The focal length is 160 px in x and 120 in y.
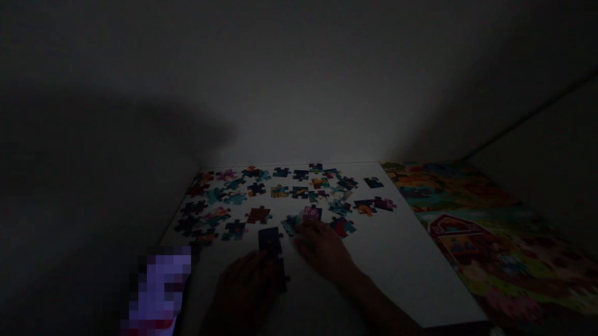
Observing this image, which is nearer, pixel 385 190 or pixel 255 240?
pixel 255 240

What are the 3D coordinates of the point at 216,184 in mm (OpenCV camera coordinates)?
(-239, 63, 470)

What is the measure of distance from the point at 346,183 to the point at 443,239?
0.863 ft

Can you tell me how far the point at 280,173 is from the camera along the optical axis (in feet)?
1.647

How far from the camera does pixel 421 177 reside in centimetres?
49.5

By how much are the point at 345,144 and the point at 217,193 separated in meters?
0.450

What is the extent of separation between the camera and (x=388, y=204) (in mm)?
420

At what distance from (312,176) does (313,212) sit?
0.144 meters

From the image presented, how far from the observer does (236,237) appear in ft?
1.176

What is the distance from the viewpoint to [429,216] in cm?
39.5

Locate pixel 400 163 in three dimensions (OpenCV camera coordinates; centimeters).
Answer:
(35.1, -2.0, 54.1)

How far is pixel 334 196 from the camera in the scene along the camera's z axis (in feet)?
1.435

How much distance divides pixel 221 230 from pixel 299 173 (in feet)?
0.901

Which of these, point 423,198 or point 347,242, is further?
point 423,198

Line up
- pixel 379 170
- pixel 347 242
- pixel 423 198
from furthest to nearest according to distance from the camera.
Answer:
1. pixel 379 170
2. pixel 423 198
3. pixel 347 242

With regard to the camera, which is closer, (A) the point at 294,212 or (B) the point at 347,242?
(B) the point at 347,242

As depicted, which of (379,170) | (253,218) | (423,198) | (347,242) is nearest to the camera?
(347,242)

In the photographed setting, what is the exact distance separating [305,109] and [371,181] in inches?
15.19

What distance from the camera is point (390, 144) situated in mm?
556

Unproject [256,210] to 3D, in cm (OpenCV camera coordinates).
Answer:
(-10.5, 14.1, 40.5)

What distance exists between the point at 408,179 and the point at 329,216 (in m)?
0.306

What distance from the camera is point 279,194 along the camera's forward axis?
0.442 m

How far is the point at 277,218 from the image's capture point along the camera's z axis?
389mm
